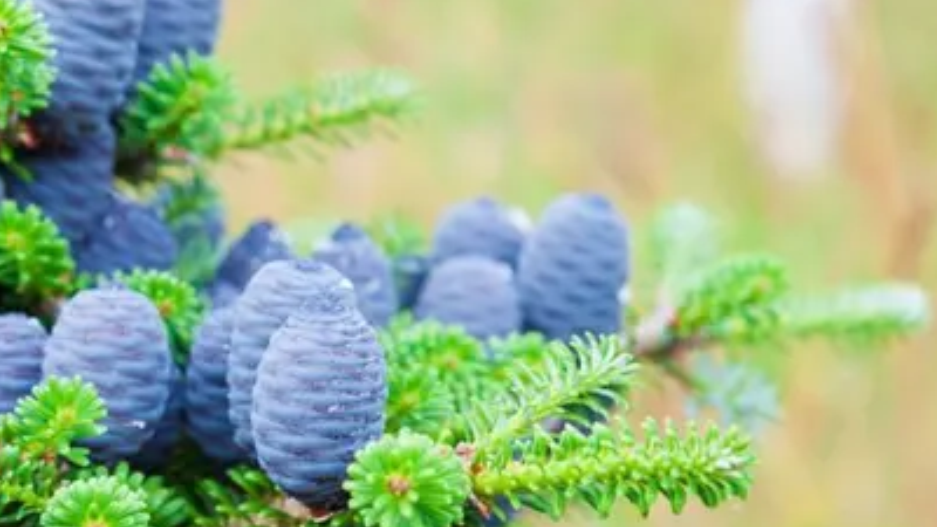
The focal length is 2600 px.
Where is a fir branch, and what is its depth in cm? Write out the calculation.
Pixel: (624, 469)
Endpoints: (474, 481), (753, 460)
Apparent size = sqrt((753 - 474)^2 + (481 - 460)^2) = 280 px
Actual size: about 6.4 cm
Depth = focal length * actual size / apparent size = 2600 * 6.4 / 280 = 59.4 cm
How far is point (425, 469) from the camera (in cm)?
57.4
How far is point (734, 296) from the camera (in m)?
0.74
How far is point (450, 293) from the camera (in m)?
0.72
